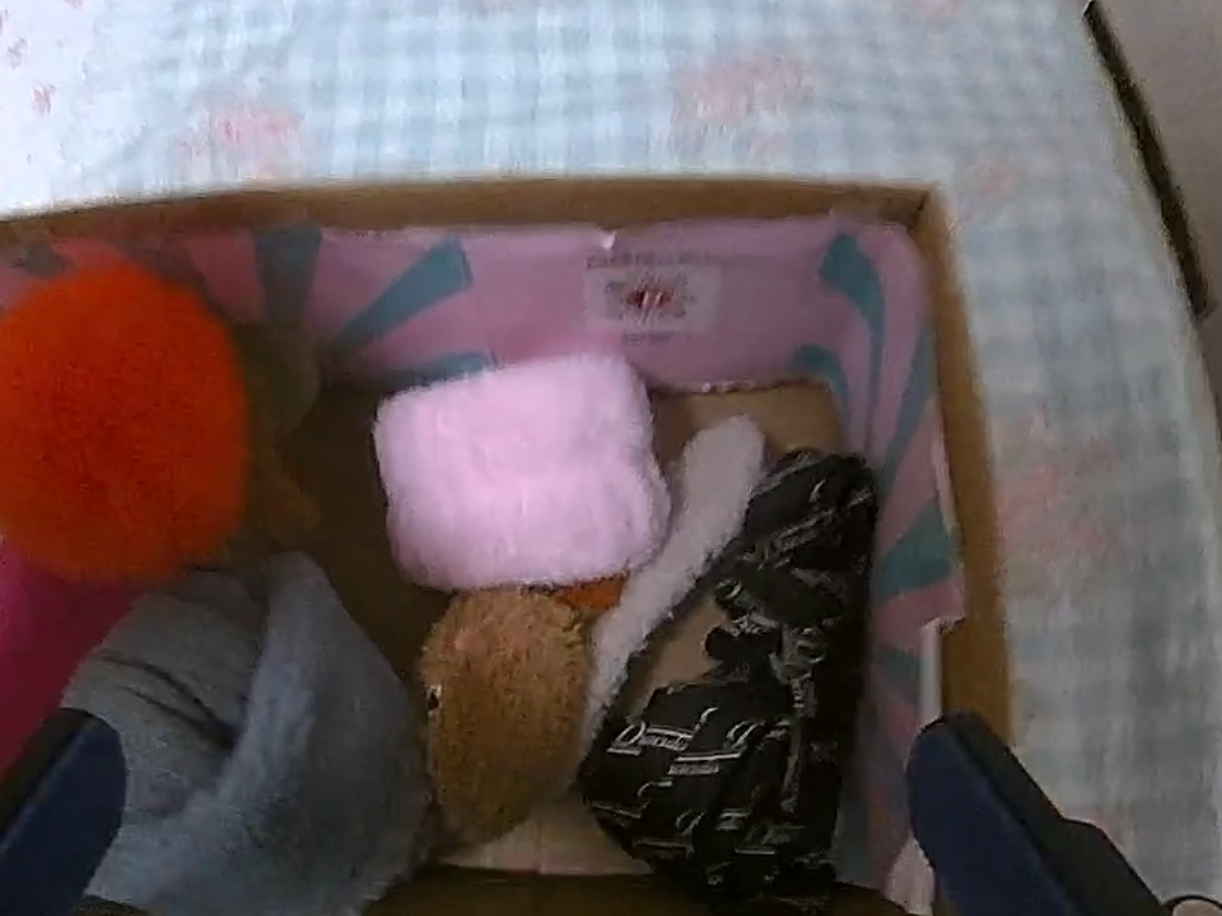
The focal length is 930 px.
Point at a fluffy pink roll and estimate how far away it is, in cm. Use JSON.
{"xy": [521, 468], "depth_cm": 20.4}
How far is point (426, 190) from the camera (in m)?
0.184
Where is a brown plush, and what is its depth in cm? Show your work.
Pixel: (500, 709)
Endpoints: (426, 718), (582, 718)
Size in pixels = 582 - 426 = 156 px
Actual size: about 3.5 cm
Distance from the camera = focal length * actual size / size in pixels = 930 * 3.5 / 156 = 20.9 cm
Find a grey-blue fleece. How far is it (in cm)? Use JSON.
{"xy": [267, 771], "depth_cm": 16.6}
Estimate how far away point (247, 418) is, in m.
0.206
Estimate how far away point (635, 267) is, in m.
0.199
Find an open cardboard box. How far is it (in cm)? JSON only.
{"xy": [947, 517], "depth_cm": 15.7}
